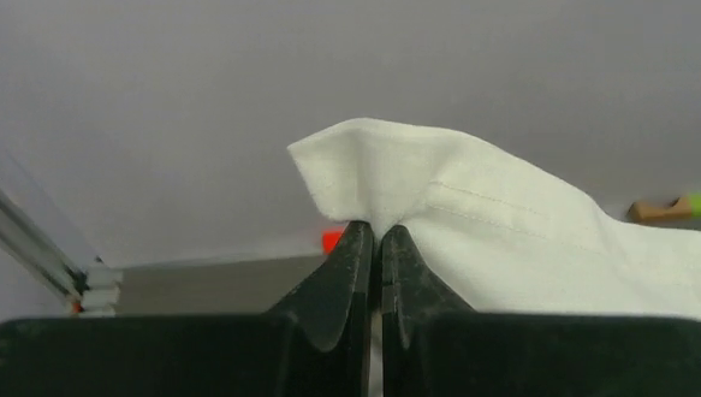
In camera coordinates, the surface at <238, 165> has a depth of 0.583 meters.
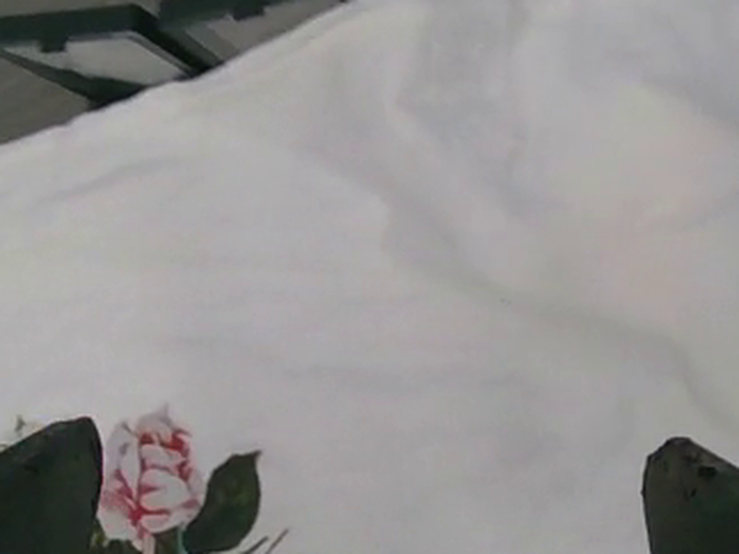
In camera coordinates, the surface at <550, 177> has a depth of 0.334 meters.
